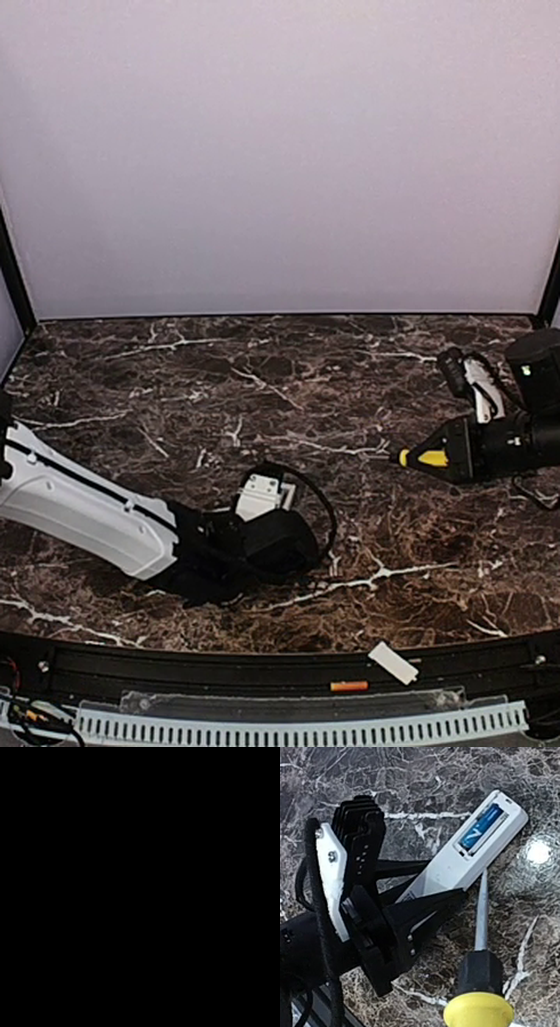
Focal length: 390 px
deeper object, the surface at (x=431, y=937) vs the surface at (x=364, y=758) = surface at (x=364, y=758)
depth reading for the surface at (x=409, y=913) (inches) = 11.1
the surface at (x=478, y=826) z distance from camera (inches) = 12.5
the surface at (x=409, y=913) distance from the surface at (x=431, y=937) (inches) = 1.9
